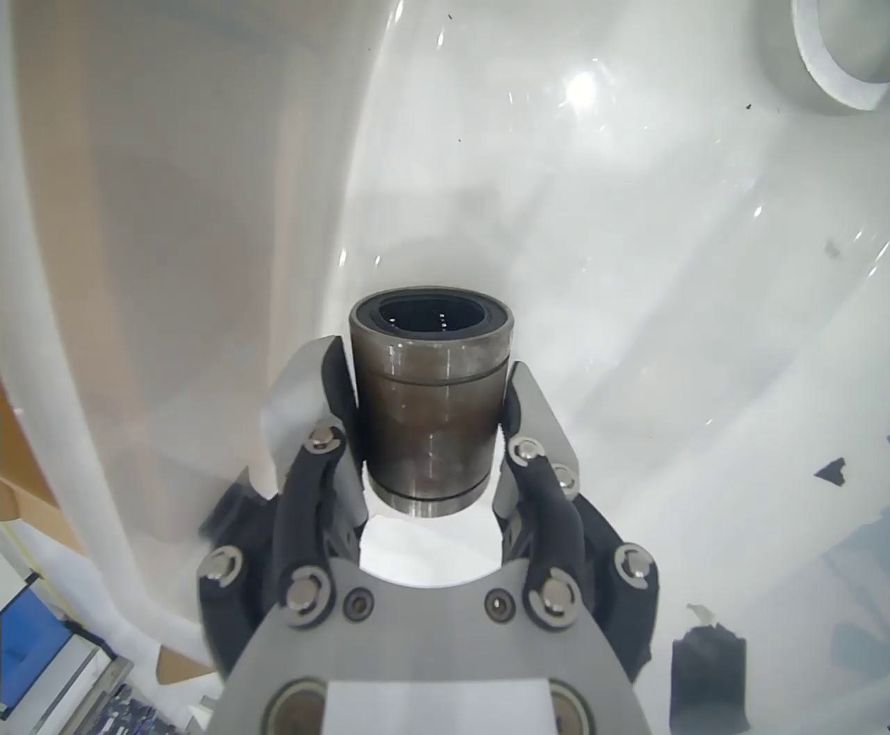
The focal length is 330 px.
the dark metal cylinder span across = 45mm
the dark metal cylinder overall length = 80mm
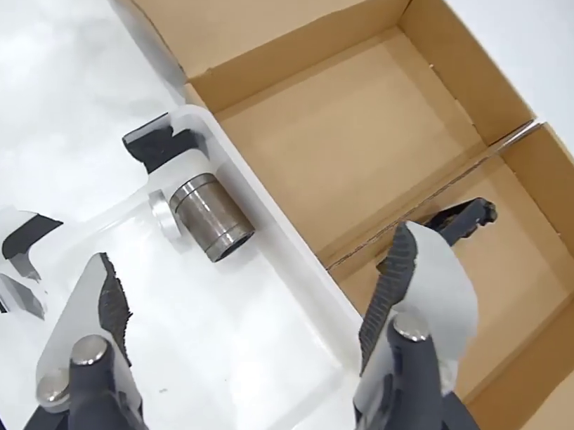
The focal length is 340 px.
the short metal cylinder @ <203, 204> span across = 49mm
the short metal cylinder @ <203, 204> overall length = 73mm
